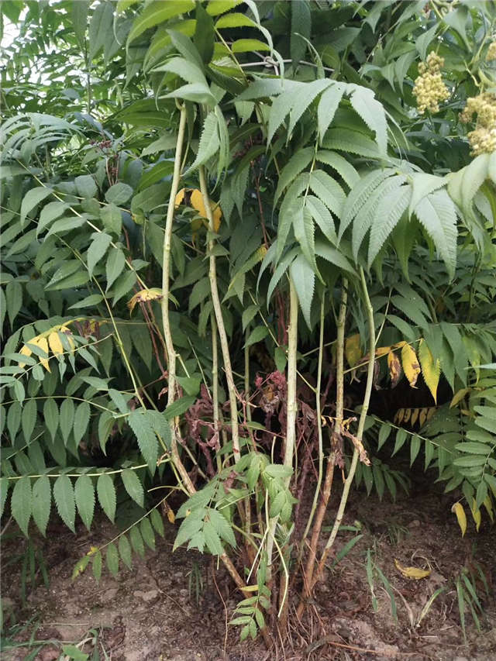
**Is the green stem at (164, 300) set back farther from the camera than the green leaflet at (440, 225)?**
Yes

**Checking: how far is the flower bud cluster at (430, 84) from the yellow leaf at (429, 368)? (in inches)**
Straight-line distance, the flower bud cluster at (430, 84) to the yellow leaf at (429, 368): 18.5 in.

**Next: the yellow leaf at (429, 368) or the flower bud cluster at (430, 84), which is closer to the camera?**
Looking at the yellow leaf at (429, 368) and the flower bud cluster at (430, 84), the camera sits closer to the flower bud cluster.

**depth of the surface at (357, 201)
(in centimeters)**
Seen from the camera, the surface at (357, 201) lies at a depth of 105.0 cm.

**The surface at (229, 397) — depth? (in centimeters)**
The distance from the camera to the surface at (229, 397) is 136.2 cm.

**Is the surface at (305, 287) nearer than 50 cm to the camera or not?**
No

